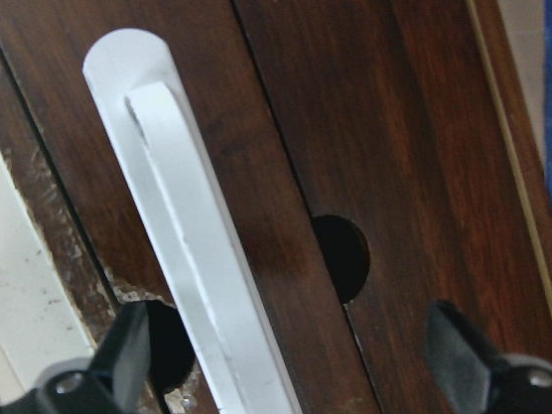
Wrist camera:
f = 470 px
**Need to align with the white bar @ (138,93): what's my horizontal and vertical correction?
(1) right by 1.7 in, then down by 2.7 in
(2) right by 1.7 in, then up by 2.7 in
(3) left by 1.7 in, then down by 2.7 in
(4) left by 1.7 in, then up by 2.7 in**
4

